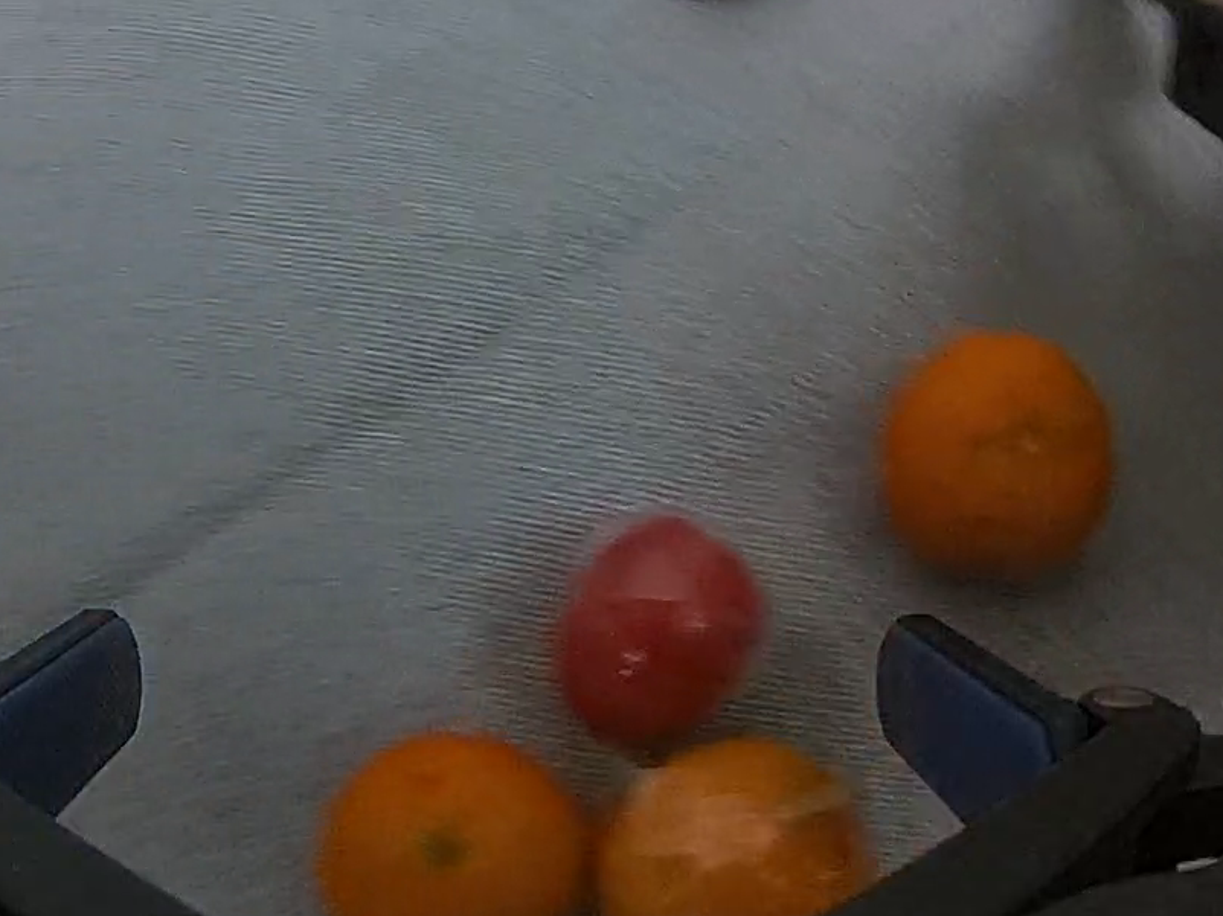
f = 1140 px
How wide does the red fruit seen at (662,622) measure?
3.1 cm
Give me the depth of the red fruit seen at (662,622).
14.8 cm
